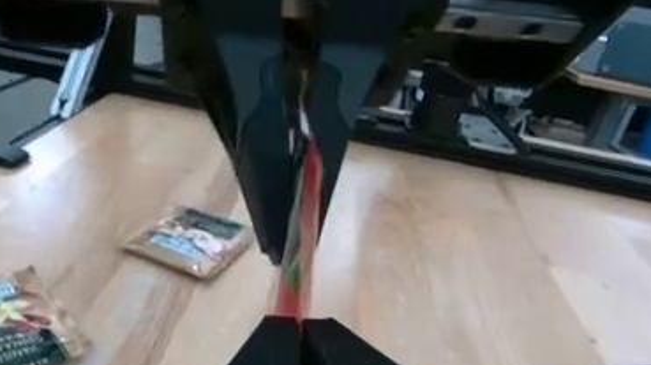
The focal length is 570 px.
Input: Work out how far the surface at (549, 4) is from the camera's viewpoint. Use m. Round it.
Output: 0.18 metres
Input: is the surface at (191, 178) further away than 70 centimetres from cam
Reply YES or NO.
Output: NO
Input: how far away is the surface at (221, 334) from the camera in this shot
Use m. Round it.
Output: 0.28 metres
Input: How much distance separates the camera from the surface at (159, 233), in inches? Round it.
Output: 14 inches
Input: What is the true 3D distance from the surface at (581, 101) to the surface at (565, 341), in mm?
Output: 2140 millimetres
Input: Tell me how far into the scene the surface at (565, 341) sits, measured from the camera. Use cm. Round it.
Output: 35 centimetres
